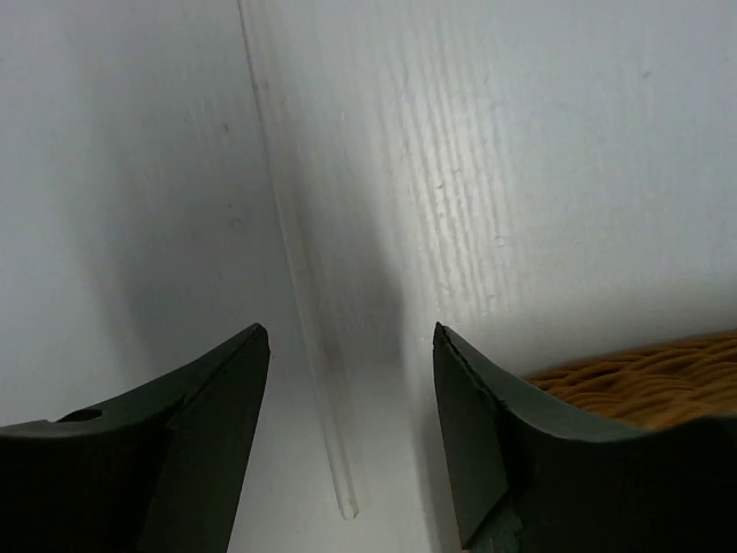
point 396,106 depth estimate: 0.165 m
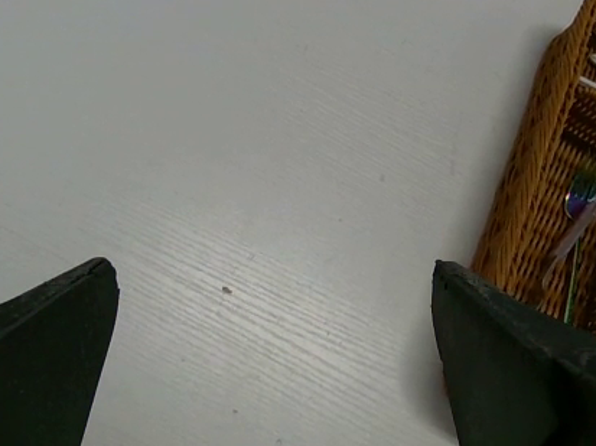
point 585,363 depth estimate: 0.081 m
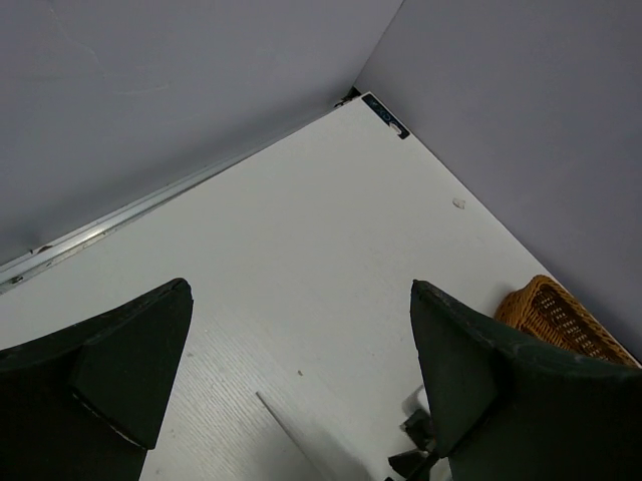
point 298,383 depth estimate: 0.431 m
